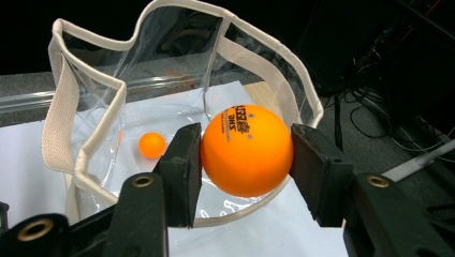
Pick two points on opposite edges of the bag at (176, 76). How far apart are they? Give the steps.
Physical size ≈ 24.9 cm
Edges: (43, 130), (273, 38)
Size in the image = sqrt((273 - 43)^2 + (130 - 38)^2) = 248 px
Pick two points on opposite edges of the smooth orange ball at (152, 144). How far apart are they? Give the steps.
Physical size ≈ 3.9 cm
Edges: (152, 132), (152, 157)
Size in the image = 157 - 132 = 25 px
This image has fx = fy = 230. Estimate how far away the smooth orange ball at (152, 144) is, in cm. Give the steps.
Depth = focal length * physical size / size in the image = 230 * 3.9 / 25 = 35.9 cm
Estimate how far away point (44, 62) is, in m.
1.15
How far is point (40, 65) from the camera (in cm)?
115.5
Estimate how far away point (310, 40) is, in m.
1.43
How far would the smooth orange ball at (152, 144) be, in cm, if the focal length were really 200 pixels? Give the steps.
Depth = focal length * physical size / size in the image = 200 * 3.9 / 25 = 31.2 cm
